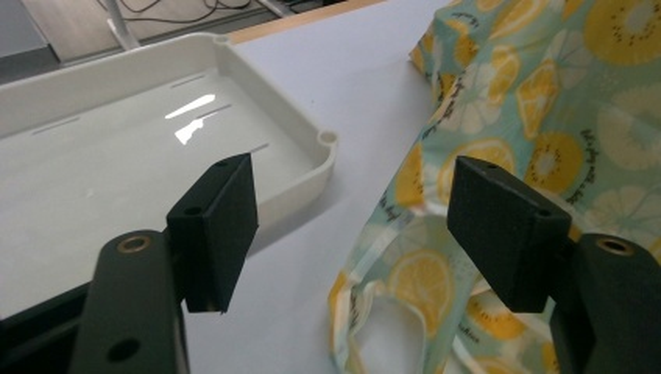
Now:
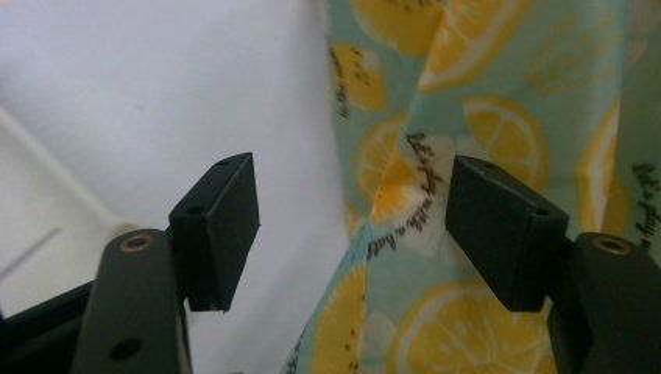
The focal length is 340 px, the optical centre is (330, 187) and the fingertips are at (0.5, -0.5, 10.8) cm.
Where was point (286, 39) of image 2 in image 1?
[399, 84]
